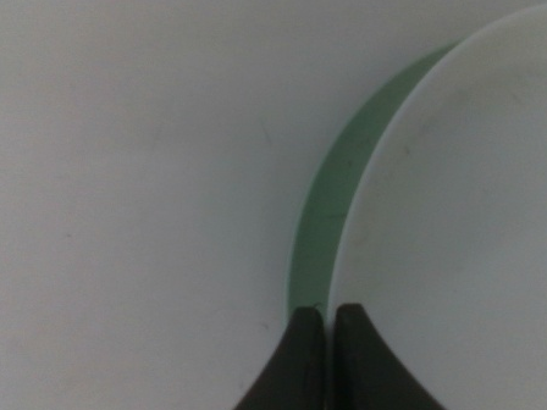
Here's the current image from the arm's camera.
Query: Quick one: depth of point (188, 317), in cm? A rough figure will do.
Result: 18
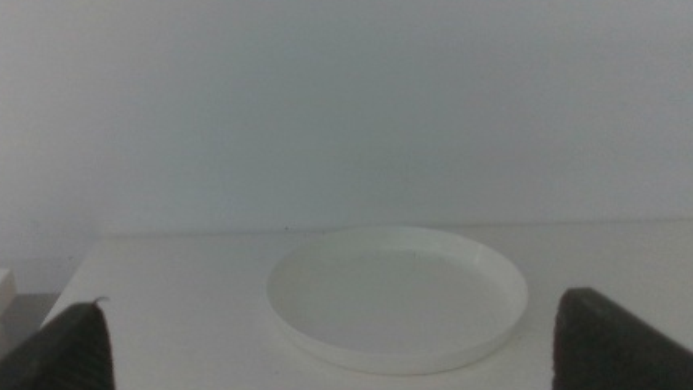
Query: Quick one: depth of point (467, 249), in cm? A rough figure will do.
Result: 59
